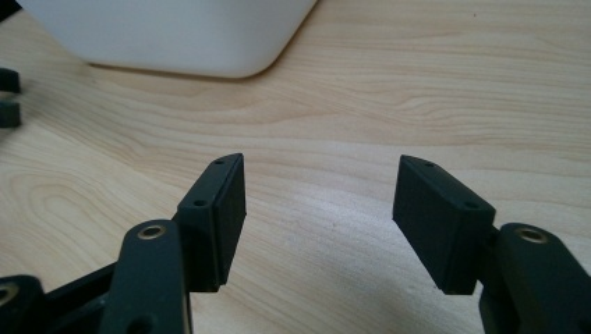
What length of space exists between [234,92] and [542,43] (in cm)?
20.5

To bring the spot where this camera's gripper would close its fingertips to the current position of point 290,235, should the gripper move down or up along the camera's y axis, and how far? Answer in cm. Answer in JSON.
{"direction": "down", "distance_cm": 2.8}

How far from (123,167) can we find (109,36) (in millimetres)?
112

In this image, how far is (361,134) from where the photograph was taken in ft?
0.58

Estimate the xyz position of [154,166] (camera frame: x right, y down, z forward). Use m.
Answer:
(-0.095, 0.000, 0.204)

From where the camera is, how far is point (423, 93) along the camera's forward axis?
0.18 meters

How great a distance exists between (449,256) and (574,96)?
152 millimetres

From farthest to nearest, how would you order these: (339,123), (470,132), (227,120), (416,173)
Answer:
1. (227,120)
2. (339,123)
3. (470,132)
4. (416,173)

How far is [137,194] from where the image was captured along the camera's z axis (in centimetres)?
19.2

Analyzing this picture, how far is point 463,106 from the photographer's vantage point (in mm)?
173

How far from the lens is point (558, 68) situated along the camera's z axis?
0.568 feet

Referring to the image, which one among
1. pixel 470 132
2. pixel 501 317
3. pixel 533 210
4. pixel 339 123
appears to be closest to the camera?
pixel 501 317

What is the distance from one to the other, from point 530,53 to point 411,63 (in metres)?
0.07

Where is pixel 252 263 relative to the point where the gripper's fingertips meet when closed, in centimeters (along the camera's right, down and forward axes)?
(-2.9, 4.1, 3.6)

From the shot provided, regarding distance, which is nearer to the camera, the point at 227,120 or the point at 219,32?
the point at 219,32

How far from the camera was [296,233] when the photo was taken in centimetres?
15.2

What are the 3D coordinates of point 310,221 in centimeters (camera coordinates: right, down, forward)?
(0.8, 2.8, 15.4)

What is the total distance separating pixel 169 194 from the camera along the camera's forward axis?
18.7 centimetres

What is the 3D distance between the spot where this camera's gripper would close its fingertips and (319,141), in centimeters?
7.3

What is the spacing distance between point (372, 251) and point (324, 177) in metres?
0.05

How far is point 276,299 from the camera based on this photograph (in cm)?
13.6

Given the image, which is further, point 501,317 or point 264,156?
point 264,156

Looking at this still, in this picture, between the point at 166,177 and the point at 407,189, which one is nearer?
the point at 407,189

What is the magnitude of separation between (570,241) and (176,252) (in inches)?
5.89

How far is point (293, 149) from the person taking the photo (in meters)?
0.18

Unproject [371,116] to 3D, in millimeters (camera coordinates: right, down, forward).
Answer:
(46, -31, 184)

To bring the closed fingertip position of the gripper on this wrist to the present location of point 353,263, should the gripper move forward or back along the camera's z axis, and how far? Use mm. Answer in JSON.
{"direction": "forward", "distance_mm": 25}
